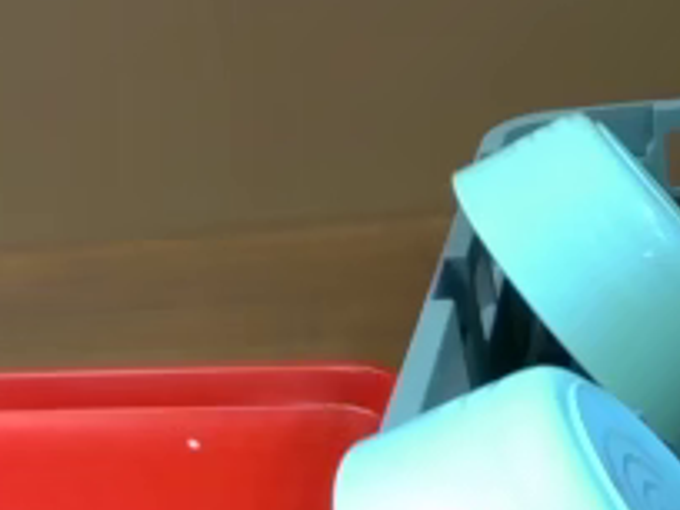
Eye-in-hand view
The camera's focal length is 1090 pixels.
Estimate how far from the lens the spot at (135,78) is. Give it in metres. roughly 0.643 m
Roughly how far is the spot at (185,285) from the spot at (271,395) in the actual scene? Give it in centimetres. roughly 15.5 cm
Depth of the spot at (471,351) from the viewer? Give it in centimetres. roughly 34.2 cm
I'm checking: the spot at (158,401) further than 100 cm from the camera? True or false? false
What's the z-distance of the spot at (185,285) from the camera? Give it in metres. roughly 0.616 m
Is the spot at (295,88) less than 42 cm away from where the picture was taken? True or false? false
